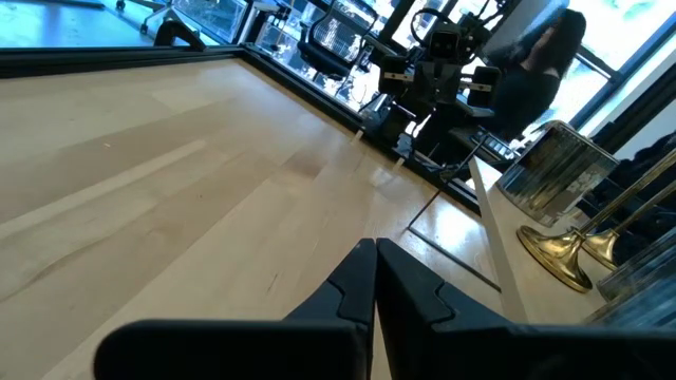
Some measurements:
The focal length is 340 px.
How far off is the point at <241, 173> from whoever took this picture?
40.4 cm.
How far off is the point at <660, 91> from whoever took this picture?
128.9 cm.
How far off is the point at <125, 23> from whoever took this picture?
271.2 cm.
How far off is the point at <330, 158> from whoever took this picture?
57.3 cm.
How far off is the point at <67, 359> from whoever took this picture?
18.2 cm.
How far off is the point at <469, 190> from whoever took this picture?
79.5 cm.
